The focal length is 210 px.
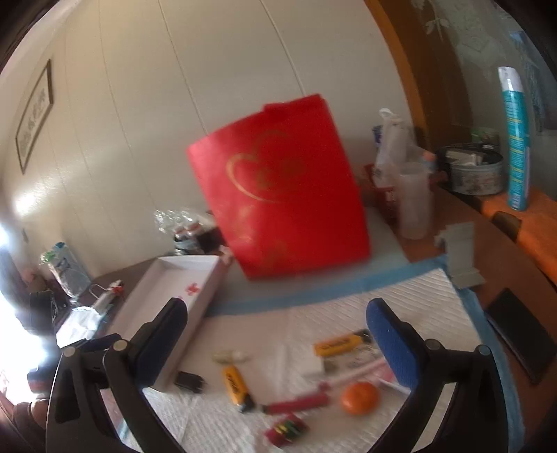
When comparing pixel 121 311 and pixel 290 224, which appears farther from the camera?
pixel 121 311

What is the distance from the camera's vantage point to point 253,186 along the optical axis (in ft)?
1.005

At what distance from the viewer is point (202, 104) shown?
26.08 inches

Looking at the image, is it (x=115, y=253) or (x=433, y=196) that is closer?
(x=433, y=196)

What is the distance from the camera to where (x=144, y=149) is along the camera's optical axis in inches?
29.90

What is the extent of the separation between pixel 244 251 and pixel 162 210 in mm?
704

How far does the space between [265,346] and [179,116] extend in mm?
832

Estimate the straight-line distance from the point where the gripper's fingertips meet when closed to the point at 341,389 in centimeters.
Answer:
17.7

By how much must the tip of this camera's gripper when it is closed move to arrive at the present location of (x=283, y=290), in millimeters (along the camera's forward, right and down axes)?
(264, 12, 66)

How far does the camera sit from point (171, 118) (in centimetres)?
69.2

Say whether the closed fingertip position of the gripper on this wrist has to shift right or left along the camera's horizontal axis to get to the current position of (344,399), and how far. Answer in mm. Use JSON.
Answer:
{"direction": "right", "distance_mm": 70}

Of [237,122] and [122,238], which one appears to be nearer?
[237,122]

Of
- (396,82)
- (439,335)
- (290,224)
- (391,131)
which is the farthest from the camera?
(396,82)

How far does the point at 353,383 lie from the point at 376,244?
0.932 ft

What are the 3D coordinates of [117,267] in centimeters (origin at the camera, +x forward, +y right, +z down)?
(114.2, -106.6, 21.0)

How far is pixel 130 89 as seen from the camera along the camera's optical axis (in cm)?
61.5

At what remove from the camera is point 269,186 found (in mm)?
302

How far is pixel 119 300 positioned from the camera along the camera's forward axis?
2.393 feet

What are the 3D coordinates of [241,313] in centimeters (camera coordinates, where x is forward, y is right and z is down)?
(37.6, -6.5, 14.3)

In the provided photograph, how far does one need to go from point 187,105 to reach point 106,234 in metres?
0.929

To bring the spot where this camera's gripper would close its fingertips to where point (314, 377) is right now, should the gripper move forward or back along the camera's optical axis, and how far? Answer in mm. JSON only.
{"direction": "forward", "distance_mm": 90}

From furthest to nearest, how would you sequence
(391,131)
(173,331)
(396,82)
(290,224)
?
(396,82) > (391,131) > (290,224) > (173,331)

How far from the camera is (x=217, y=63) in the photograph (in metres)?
0.580

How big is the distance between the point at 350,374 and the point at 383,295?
13.8cm

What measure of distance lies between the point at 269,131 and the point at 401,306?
308 millimetres

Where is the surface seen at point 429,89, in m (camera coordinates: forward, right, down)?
(0.455, 0.513, -0.491)

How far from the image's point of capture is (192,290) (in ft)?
1.449
